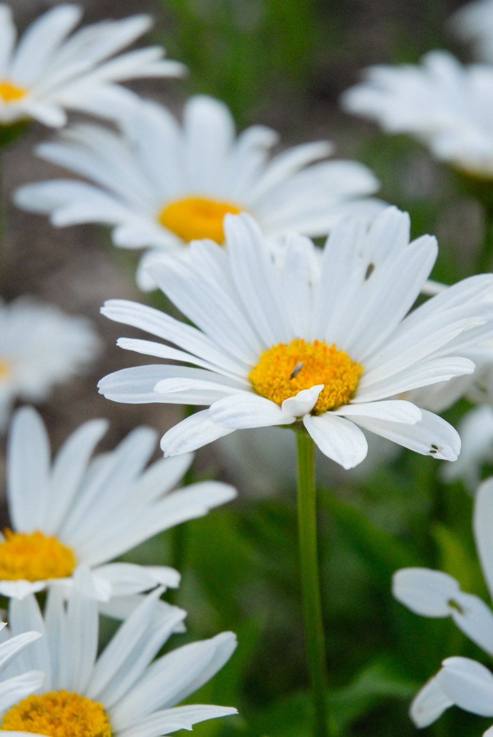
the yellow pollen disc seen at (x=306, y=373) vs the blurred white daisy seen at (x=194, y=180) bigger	The blurred white daisy.
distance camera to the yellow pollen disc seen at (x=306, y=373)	9.9 inches.
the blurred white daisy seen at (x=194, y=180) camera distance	14.7 inches.
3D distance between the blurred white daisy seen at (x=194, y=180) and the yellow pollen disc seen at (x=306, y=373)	5.2 inches.
